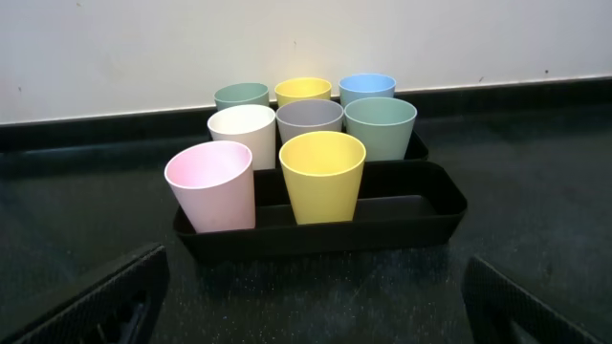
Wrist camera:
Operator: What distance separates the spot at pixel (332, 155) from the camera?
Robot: It's 31.5 cm away.
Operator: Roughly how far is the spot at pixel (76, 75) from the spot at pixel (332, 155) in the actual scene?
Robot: The distance is about 46.7 cm.
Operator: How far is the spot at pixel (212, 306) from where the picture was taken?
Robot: Estimated at 25.9 cm.
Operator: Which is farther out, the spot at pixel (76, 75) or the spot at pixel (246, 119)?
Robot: The spot at pixel (76, 75), it's more distant.
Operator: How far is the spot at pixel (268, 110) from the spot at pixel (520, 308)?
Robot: Around 34.8 cm.
